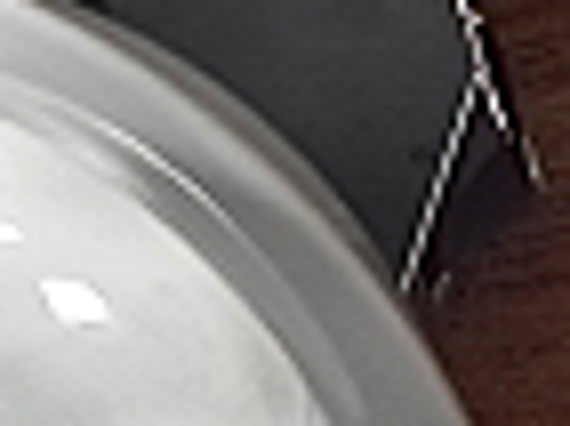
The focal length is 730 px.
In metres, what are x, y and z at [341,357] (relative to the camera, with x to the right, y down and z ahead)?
(0.009, 0.025, 0.128)

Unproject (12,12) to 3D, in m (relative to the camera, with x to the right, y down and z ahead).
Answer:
(-0.046, -0.034, 0.117)

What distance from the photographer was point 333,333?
0.13 m

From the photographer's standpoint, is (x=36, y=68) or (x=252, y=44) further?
(x=252, y=44)

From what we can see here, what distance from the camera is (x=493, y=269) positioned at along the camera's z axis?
0.59 metres

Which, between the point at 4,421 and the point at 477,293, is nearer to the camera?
the point at 4,421

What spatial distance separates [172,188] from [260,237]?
18 millimetres

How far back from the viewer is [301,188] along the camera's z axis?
0.13 metres

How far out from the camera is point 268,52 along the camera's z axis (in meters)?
0.46

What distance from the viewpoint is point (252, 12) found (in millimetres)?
461

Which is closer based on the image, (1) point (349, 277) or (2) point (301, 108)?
(1) point (349, 277)

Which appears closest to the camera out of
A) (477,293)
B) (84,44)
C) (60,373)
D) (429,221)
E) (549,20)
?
(84,44)

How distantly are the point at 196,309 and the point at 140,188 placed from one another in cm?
3.7

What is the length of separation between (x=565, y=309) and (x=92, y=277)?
52.4 cm

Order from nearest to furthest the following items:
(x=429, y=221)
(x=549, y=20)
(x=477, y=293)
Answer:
(x=429, y=221) < (x=549, y=20) < (x=477, y=293)

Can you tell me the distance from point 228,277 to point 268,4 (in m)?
0.36

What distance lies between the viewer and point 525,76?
51.4 cm

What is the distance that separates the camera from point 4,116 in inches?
5.43

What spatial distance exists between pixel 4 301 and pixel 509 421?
650 mm

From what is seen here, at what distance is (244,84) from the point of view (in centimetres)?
45.9

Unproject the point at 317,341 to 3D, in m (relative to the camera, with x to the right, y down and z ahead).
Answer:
(0.005, 0.022, 0.128)

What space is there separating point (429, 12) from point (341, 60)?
6.0 cm

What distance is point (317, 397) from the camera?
133 millimetres
